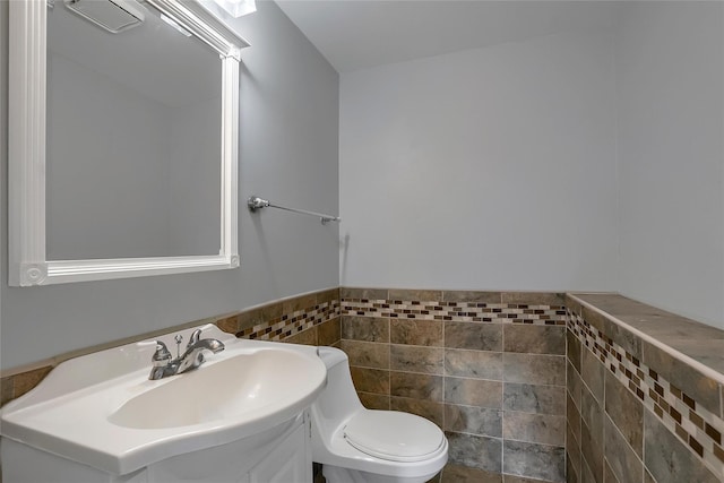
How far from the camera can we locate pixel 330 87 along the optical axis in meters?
2.04

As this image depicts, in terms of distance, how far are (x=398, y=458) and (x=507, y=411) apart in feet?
2.64

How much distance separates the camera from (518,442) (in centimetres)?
174

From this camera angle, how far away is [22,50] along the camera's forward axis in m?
0.71

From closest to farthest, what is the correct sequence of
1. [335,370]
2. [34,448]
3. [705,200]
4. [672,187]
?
[34,448]
[705,200]
[672,187]
[335,370]

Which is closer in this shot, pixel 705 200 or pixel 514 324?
pixel 705 200

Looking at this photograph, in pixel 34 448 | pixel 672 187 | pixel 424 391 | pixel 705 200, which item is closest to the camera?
pixel 34 448

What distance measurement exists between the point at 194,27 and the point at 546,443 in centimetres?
237

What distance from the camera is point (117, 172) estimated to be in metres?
0.93

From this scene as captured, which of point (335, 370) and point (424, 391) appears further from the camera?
point (424, 391)

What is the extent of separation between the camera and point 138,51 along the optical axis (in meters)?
0.99

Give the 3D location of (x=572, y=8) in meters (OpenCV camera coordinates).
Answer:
(0.98, -1.08, 1.57)

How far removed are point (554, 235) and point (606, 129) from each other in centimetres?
58

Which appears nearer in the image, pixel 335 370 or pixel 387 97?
pixel 335 370

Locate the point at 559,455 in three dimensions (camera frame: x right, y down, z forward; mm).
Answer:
(993, 1076, 1699)

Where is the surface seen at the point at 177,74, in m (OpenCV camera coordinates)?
(-0.60, -0.55, 1.10)

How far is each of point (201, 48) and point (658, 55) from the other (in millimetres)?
1658

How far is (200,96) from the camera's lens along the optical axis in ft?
3.86

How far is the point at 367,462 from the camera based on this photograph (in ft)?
4.20

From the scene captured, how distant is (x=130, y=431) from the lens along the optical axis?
0.60 meters

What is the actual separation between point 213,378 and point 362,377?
1207mm

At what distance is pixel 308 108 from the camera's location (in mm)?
1794

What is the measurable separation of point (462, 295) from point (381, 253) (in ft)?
1.69
